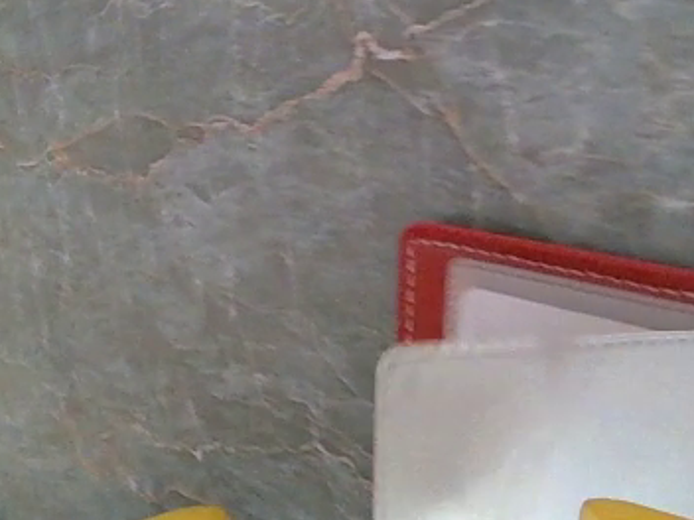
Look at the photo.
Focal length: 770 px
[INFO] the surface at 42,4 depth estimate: 22.7cm
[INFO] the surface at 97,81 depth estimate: 21.5cm
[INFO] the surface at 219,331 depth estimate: 19.8cm
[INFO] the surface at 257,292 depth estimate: 18.5cm
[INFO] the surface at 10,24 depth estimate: 24.1cm
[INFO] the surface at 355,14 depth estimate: 15.0cm
